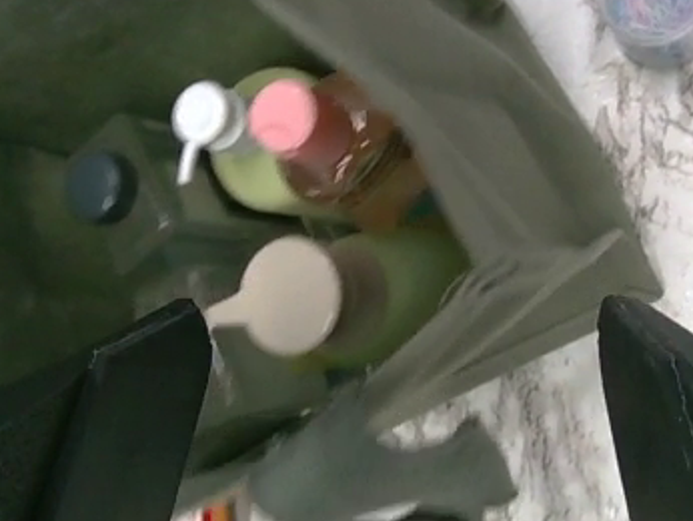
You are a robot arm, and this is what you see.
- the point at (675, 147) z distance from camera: 424 mm
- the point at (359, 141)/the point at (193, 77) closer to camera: the point at (359, 141)
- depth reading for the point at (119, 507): 113 mm
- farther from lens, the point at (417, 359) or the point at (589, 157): the point at (589, 157)
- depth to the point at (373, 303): 336 mm
